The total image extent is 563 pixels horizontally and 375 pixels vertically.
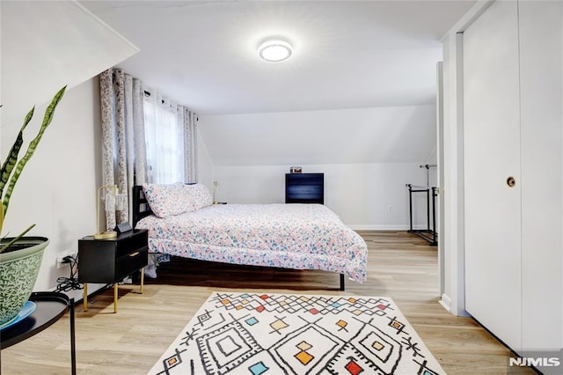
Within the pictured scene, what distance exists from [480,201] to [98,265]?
3053 mm

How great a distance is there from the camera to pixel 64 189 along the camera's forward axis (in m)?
2.09

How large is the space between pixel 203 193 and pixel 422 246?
3621 mm

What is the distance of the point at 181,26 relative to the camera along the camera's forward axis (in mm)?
1890

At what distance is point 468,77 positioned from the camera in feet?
6.01

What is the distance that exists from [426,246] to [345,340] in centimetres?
298

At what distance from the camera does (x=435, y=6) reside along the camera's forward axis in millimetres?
1717

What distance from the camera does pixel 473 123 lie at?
178 centimetres

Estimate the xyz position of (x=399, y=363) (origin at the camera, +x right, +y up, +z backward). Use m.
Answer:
(0.70, -1.05, -1.39)

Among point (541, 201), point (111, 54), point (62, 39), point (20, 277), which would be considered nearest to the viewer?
point (20, 277)

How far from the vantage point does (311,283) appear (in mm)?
2537

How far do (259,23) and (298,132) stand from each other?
9.63 feet

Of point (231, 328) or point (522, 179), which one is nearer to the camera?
point (522, 179)

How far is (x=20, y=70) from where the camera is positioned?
1580mm

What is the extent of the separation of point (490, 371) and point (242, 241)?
6.50 ft

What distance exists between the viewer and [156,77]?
9.30 ft

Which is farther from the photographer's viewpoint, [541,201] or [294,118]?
[294,118]

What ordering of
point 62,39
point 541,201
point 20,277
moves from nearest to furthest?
1. point 20,277
2. point 541,201
3. point 62,39

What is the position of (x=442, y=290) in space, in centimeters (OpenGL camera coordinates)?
(148, -94, -215)

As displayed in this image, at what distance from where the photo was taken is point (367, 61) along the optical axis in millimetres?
2500

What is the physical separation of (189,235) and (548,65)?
115 inches

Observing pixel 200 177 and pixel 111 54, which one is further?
pixel 200 177

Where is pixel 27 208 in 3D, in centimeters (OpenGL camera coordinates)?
(-195, -16, -180)
